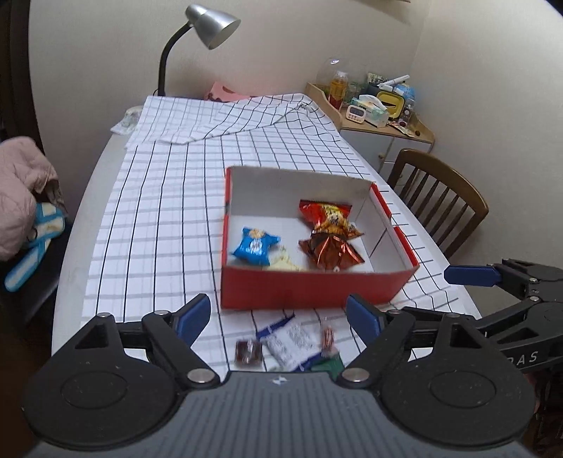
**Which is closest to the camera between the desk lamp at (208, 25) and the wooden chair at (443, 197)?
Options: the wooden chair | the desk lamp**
the desk lamp

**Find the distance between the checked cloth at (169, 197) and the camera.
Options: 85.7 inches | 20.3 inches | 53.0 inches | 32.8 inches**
20.3 inches

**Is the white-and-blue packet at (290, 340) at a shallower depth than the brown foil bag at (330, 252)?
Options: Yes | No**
Yes

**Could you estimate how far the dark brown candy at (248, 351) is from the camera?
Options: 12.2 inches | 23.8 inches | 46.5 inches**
12.2 inches

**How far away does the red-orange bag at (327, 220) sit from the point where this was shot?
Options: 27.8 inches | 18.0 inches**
18.0 inches

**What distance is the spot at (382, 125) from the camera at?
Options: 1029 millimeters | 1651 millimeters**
1029 millimeters

